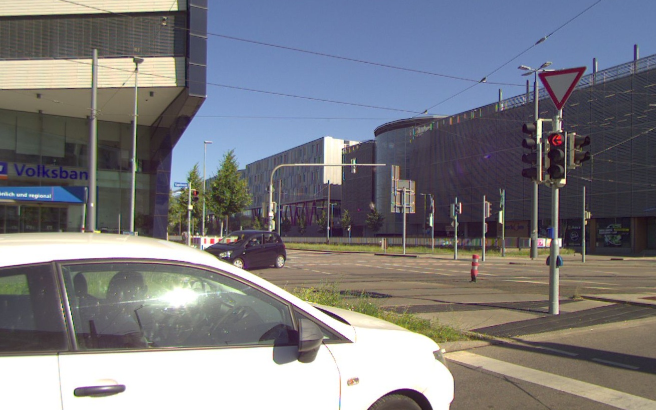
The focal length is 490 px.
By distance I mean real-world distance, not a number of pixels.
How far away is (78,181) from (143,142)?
487 cm

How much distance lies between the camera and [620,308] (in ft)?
30.9

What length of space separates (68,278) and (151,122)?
112 ft

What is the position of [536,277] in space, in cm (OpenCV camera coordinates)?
(661, 222, 1573)

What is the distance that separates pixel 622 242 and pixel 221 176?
5421cm

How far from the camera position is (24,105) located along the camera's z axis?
29566 millimetres

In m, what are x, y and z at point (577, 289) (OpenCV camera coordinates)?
(6.08, 2.00, 12.11)

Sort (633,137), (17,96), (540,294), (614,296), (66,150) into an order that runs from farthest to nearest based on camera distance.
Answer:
(633,137)
(66,150)
(17,96)
(540,294)
(614,296)

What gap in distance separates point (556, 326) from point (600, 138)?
224 ft

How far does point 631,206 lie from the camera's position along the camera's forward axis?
2475 inches

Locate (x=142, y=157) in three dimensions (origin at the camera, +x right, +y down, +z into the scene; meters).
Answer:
(-14.02, -3.43, 37.10)

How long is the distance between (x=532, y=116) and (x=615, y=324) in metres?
3.72

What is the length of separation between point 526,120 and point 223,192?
94.1 ft

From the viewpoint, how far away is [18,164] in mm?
29720

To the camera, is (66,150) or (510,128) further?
(510,128)

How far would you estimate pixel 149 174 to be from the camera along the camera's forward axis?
33.3 meters

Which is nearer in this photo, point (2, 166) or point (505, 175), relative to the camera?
point (2, 166)

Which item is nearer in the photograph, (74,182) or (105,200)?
(74,182)

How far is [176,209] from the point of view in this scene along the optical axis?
5406cm

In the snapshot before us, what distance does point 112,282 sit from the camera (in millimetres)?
2682

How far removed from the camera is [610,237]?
6542 cm

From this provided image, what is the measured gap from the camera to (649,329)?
24.5ft

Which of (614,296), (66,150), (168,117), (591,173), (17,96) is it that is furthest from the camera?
(591,173)
